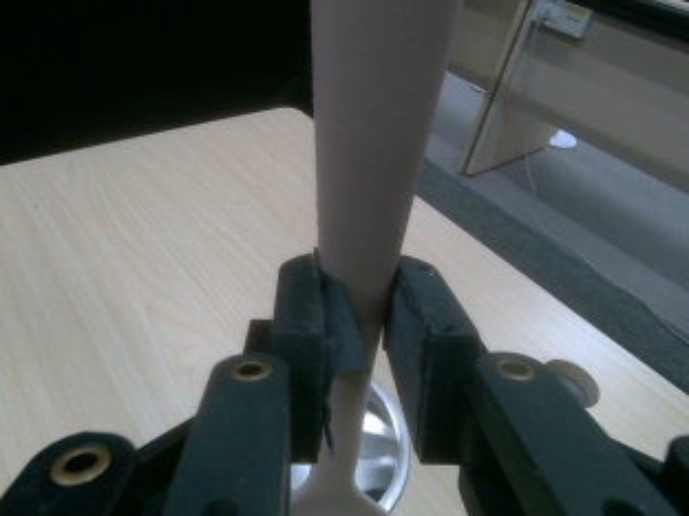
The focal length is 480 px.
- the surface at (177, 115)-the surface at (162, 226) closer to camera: The surface at (162, 226)
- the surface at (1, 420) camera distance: 32.1 centimetres
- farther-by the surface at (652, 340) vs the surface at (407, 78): 149.5 centimetres
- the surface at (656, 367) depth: 147.8 centimetres
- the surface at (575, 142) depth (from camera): 246.2 centimetres
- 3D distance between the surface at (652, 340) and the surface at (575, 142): 124.2 centimetres
